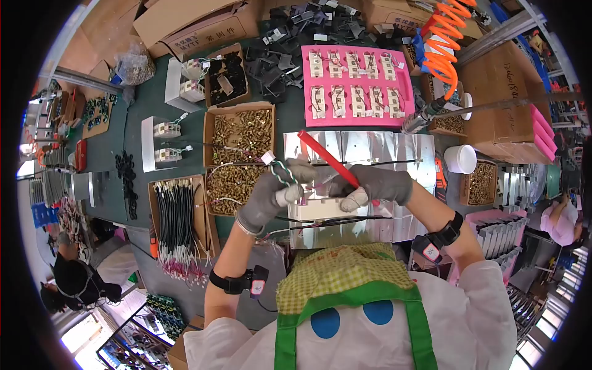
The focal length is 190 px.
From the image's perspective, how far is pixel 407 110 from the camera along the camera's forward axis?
448 mm

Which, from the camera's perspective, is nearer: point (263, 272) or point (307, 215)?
point (307, 215)

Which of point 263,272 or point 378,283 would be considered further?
point 263,272

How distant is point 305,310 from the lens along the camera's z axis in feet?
0.64

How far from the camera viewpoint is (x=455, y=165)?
0.51m

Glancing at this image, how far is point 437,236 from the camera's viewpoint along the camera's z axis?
27.0cm

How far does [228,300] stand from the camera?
0.966ft

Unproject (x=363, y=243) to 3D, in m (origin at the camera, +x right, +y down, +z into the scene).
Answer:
(0.163, 0.167, 0.510)

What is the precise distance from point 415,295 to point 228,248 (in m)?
0.29

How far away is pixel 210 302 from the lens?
0.907 ft

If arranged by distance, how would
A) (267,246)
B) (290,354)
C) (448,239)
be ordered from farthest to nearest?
(267,246) → (448,239) → (290,354)

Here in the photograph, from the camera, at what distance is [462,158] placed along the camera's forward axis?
0.46m

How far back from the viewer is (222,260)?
28.8cm

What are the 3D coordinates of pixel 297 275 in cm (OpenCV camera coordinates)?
(-1.6, 16.1, 30.8)

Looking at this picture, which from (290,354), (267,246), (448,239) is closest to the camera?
(290,354)

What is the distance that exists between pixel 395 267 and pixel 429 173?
1.202 ft

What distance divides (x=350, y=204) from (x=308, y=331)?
0.588 ft

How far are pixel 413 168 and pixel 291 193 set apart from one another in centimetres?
41.8

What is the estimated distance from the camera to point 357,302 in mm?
202

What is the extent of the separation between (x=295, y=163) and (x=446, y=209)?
27.3 cm

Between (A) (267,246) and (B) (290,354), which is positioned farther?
(A) (267,246)

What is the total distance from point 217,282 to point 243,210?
0.501 ft

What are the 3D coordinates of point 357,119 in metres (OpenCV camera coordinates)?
(0.136, -0.174, 0.477)
